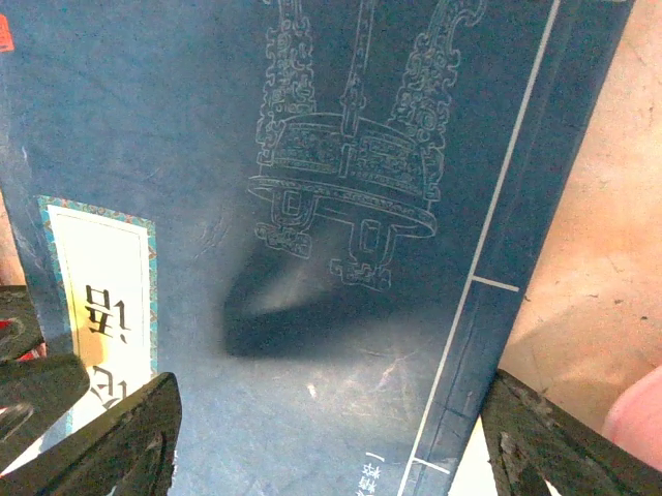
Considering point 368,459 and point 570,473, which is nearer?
point 570,473

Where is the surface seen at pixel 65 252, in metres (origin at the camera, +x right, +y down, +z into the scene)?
(-0.077, 0.002, 0.115)

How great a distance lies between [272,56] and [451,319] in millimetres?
63

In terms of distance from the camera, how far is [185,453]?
130mm

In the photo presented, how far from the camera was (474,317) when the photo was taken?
81mm

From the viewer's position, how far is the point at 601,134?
2.95 inches

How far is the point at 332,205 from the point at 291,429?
0.07 meters

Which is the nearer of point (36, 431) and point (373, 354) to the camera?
point (373, 354)

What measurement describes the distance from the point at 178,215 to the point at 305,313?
0.127 ft

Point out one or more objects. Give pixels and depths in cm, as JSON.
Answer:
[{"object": "cream title label", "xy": [104, 271], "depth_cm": 11.2}]

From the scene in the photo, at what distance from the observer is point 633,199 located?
7.7cm

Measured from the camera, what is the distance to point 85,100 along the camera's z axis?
94 millimetres

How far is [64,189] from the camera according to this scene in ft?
0.35

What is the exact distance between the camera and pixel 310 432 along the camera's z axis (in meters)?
0.11

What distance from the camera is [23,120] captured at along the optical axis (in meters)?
0.10

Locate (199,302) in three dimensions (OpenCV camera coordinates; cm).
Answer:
(-3.5, 1.4, 10.5)

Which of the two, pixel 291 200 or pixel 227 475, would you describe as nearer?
pixel 291 200

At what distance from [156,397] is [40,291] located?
7.2 centimetres
